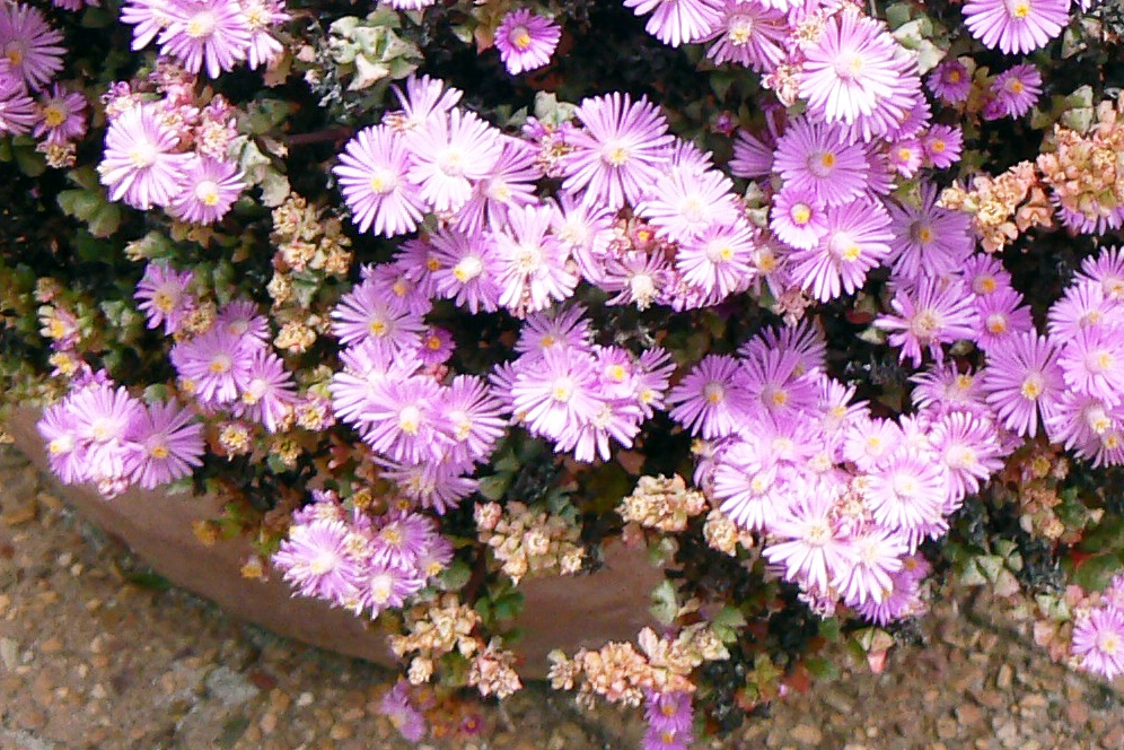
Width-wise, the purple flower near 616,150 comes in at 3.5 centimeters.
